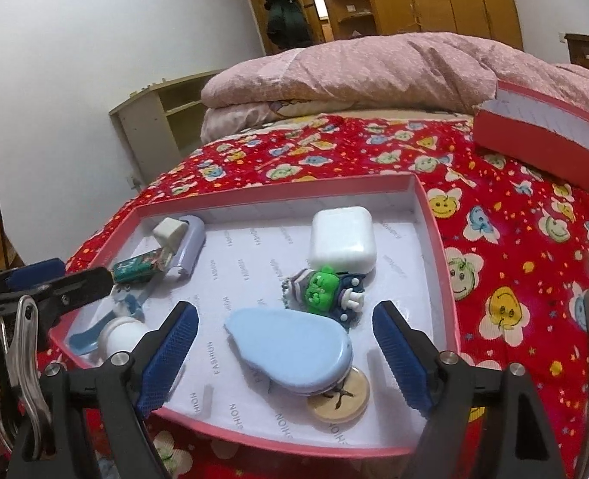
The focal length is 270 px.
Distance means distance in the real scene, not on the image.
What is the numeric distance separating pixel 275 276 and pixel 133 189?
1543 mm

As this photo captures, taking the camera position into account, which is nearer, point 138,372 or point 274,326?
point 138,372

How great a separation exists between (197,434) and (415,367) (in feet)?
0.398

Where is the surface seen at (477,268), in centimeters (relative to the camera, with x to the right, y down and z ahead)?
(11.9, 2.0, 14.2)

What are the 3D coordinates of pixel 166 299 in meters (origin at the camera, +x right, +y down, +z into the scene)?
(-0.100, 0.048, 0.188)

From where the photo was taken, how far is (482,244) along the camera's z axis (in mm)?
151

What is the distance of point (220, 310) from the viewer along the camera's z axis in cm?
17.0

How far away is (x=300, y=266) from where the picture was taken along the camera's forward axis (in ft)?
0.598

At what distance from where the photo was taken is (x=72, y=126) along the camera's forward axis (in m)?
0.908

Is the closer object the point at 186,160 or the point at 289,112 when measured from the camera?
the point at 186,160

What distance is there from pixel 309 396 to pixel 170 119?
159.4 cm

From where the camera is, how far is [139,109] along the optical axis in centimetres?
109.6

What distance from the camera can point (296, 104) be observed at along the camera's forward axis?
2.134ft

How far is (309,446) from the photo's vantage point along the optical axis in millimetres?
81

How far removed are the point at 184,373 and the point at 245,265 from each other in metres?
0.091

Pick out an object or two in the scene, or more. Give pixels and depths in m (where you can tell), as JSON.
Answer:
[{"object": "pink box lid", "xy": [553, 142]}, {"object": "light blue flat case", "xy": [292, 344], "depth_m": 0.119}, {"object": "shallow pink box", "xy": [432, 230], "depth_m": 0.143}, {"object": "round wooden disc", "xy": [340, 402], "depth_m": 0.103}, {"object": "white earbud case", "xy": [342, 241], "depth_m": 0.161}]

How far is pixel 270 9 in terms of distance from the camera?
7.099ft

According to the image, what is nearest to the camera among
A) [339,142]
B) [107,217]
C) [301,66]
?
[339,142]
